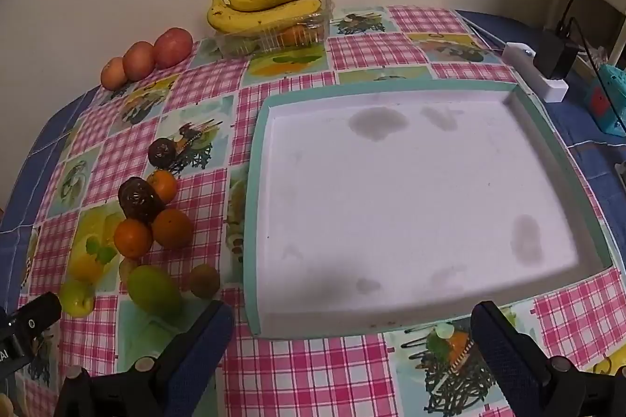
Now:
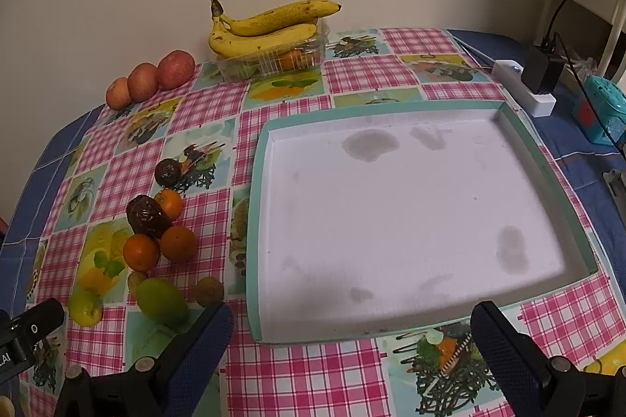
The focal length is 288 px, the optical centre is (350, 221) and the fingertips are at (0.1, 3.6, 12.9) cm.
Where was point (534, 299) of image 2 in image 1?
[548, 293]
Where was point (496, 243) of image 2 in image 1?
[511, 233]
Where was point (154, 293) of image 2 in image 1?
[147, 282]
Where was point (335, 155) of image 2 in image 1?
[340, 134]
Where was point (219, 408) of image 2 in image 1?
[215, 405]
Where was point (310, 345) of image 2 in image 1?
[313, 339]
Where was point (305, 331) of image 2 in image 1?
[307, 324]
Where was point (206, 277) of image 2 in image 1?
[201, 264]
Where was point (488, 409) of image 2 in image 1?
[498, 408]
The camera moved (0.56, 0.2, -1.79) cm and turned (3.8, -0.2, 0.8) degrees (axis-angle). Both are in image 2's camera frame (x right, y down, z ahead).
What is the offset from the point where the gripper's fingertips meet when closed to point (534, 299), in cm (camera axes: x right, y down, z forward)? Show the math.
Match in image 1: (548, 293)
Lens distortion: too large to triangulate
Depth ~ 17.5 cm
Right of the camera ~ 13.6 cm
Down from the camera ~ 5.7 cm
From the fingertips = (right, down, depth) - fingertips = (13.6, 5.7, 17.5) - (0.1, 3.6, 12.9) = (13.5, 2.1, 4.6) cm
Between the fingers? no
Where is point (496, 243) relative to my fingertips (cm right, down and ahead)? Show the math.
Match in image 1: (511, 233)
Lens distortion: too large to triangulate
Depth ~ 23.3 cm
Right of the camera ~ 13.1 cm
Down from the camera ~ 1.9 cm
From the fingertips = (right, down, depth) - fingertips = (13.1, 1.9, 23.3) - (0.1, 3.6, 12.9) = (13.0, -1.7, 10.4) cm
Between the fingers? no
